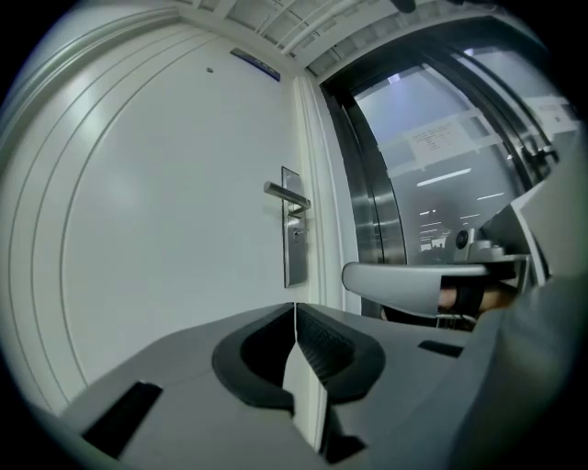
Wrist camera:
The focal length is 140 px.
Between the spot at column 200, row 122 and the spot at column 373, row 178, the one lying at greater depth is the spot at column 373, row 178.
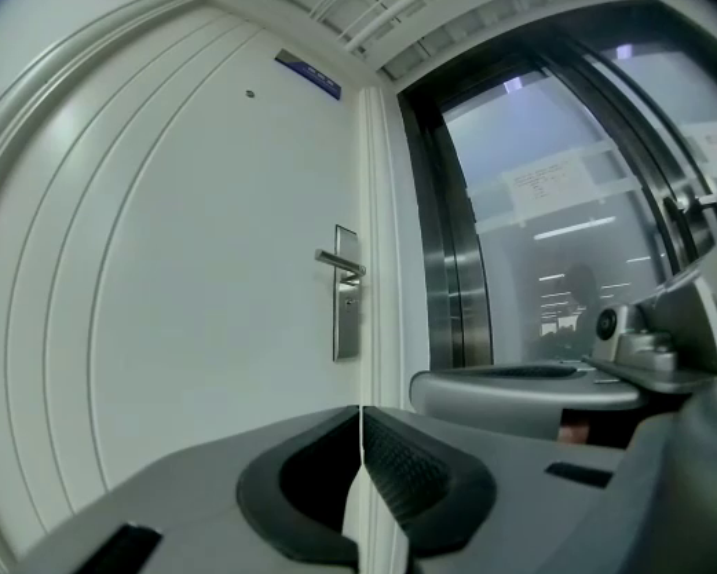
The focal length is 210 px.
Between the spot at column 282, row 194 and the spot at column 471, row 190, the one lying at greater depth is the spot at column 471, row 190.
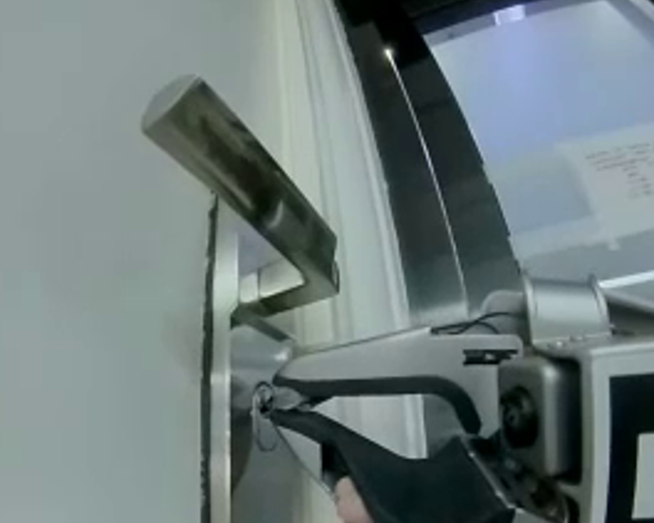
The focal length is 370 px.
Between the spot at column 117, row 127 and the spot at column 154, row 353, the one lying at greater depth is the spot at column 117, row 127.
